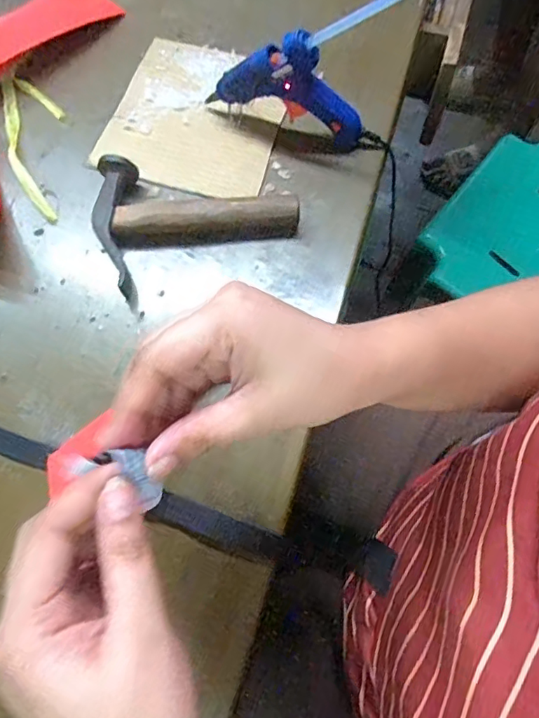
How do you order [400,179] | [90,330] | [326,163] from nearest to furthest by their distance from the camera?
[90,330] < [326,163] < [400,179]

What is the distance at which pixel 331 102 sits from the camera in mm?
434

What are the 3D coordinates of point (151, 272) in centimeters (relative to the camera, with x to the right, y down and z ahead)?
(-9.6, -7.2, 42.4)

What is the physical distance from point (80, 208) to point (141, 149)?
0.079 metres

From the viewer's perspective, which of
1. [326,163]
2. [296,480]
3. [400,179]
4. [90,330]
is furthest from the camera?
[400,179]

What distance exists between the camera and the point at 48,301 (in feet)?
1.384

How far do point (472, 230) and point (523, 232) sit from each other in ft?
0.310

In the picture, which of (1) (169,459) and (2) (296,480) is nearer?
(1) (169,459)

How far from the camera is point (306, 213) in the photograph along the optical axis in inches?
17.51

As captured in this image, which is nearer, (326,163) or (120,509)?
(120,509)

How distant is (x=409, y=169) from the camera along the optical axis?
127.7cm

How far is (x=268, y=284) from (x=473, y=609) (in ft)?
0.906

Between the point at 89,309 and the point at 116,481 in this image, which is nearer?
the point at 116,481

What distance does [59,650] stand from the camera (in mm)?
177

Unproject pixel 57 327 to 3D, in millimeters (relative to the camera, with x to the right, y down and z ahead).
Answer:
(-167, -25, 414)

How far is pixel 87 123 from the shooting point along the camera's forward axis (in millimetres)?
491

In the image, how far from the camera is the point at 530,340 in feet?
0.939

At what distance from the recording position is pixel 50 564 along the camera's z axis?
18.8cm

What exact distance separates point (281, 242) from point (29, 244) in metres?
0.213

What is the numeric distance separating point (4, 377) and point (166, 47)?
356 millimetres

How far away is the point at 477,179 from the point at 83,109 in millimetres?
587

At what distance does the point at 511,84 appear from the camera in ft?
4.570

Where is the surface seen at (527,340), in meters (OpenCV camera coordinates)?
(0.147, -0.011, 0.286)
